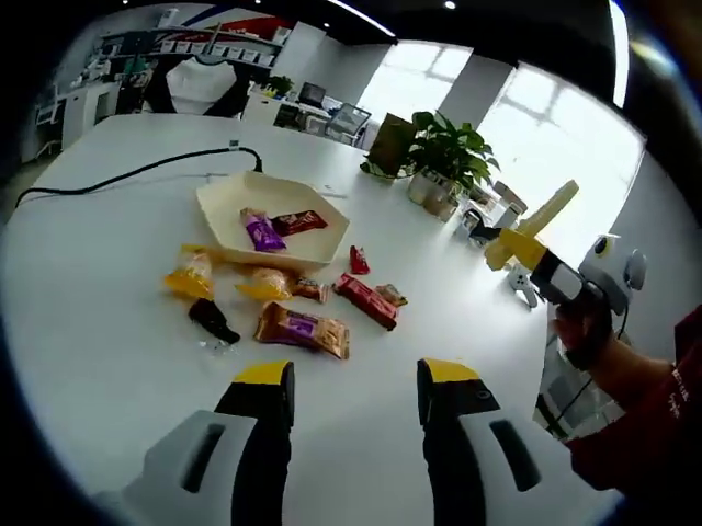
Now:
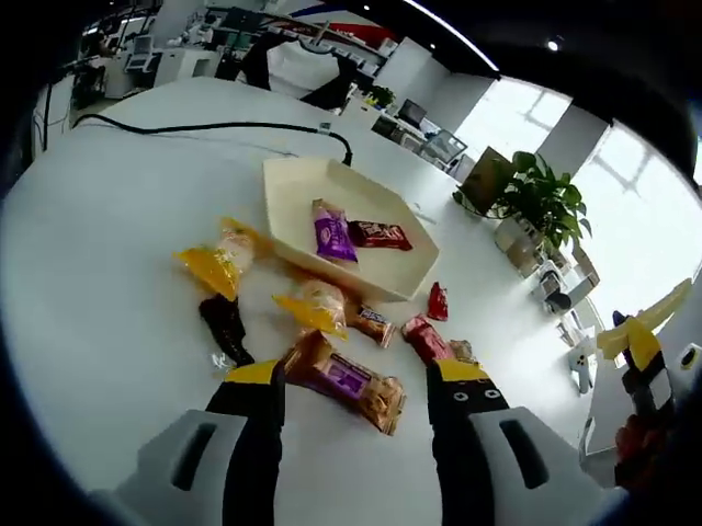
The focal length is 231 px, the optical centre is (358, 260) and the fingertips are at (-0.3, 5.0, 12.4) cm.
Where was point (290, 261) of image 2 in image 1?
[238, 262]
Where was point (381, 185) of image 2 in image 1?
[291, 181]
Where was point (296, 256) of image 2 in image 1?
[243, 257]
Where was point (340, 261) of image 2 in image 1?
[274, 250]
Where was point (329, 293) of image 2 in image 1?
[273, 274]
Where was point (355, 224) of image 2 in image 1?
[277, 219]
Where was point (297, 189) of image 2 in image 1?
[227, 205]
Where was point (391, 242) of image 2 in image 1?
[308, 225]
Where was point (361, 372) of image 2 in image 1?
[310, 319]
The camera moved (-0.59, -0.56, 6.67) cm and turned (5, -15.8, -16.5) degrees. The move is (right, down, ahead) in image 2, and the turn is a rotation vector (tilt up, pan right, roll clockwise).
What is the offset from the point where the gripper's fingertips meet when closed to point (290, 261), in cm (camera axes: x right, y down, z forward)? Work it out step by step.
Same point in image 1: (238, 262)
Lens distortion: too large to triangulate
Depth by eye ~ 17.0 cm
Right of the camera ~ -5.2 cm
Down from the camera ~ 0.1 cm
Offset = (right, down, depth) - fingertips = (-5.2, 0.1, 17.0) - (-0.3, 5.0, 12.4) = (-4.9, -4.9, 4.6) cm
Is that point where the fingertips would close? no
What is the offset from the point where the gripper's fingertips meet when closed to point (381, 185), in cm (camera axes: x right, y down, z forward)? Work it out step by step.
Same point in image 1: (291, 181)
Lens distortion: too large to triangulate
Depth by eye ~ 30.9 cm
Right of the camera ~ 3.2 cm
Down from the camera ~ -10.4 cm
Offset = (right, down, depth) - fingertips = (3.2, -10.4, 30.9) - (-0.3, 5.0, 12.4) = (3.5, -15.4, 18.5) cm
Is that point where the fingertips would close? no
